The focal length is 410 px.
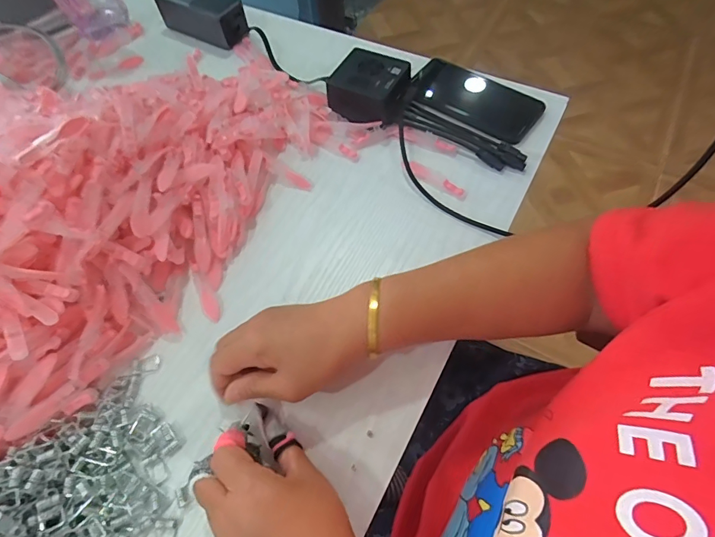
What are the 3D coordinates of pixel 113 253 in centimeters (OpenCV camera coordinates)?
(-22.2, -1.4, 37.4)

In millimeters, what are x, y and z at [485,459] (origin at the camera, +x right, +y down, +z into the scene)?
(109, 164, 355)

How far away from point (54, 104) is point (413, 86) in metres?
0.386

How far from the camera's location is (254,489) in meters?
0.253

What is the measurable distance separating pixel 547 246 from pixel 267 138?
1.037 feet

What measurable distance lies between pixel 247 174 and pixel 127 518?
312 mm

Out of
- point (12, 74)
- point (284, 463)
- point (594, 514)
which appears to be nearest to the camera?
point (594, 514)

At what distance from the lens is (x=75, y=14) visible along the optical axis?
583mm

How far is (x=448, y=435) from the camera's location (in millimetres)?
418

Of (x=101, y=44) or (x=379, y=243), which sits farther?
(x=101, y=44)

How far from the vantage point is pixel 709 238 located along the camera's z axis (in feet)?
0.727

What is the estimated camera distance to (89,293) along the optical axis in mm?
360

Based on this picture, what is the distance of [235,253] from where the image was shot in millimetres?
412

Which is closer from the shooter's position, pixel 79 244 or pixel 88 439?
pixel 88 439

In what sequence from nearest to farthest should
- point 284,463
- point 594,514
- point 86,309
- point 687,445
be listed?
1. point 687,445
2. point 594,514
3. point 284,463
4. point 86,309

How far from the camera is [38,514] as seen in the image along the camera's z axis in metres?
0.286

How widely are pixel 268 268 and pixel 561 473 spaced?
292 mm

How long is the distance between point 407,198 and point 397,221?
0.104 ft

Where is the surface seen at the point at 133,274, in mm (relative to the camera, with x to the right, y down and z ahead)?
(-202, 5, 373)

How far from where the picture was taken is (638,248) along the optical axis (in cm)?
25.3

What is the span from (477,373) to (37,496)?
0.420m

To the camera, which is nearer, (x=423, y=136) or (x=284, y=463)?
(x=284, y=463)

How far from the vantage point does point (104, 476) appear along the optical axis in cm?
30.8
